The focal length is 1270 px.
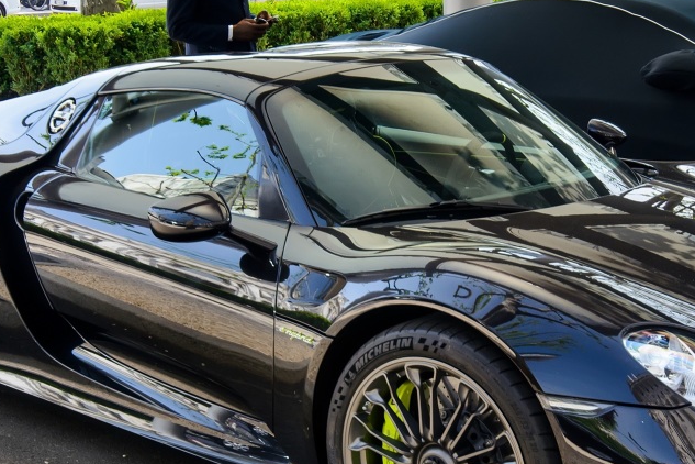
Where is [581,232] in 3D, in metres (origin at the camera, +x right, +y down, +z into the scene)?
(0.60, 0.00, 3.24)

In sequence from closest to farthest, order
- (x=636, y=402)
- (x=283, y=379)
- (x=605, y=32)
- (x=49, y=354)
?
(x=636, y=402) < (x=283, y=379) < (x=49, y=354) < (x=605, y=32)

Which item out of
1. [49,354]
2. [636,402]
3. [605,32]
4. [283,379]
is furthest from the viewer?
[605,32]

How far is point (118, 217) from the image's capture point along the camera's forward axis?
3758mm

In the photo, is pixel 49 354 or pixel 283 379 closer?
pixel 283 379

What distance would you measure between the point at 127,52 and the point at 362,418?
888 cm

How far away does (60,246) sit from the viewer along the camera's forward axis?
3.90 m

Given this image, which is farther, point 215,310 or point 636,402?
point 215,310

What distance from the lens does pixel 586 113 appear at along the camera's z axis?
5.36 m

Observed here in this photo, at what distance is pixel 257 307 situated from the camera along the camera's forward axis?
10.8 ft

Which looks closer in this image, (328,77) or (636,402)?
(636,402)

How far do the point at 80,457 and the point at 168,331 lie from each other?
2.56ft

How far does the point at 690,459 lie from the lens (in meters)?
2.52

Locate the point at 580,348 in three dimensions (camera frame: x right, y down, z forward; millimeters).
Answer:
(498, 248, 2685)

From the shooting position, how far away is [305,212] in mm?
3355

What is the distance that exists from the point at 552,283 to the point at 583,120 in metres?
2.64

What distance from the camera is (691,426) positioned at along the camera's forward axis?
255 centimetres

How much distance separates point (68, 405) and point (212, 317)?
0.75m

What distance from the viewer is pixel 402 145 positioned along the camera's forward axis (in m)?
3.59

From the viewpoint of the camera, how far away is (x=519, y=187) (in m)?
3.62

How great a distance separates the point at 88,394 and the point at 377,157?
1.13m

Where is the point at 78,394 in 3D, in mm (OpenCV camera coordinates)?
(-804, 486, 3862)

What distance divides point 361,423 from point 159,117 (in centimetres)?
133
